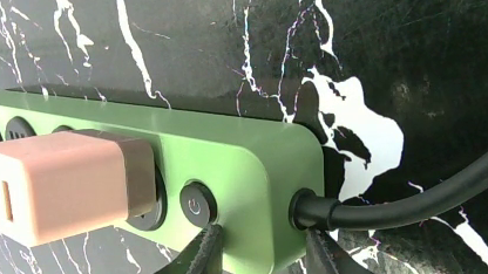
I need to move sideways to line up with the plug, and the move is 0.06 meters to the left.
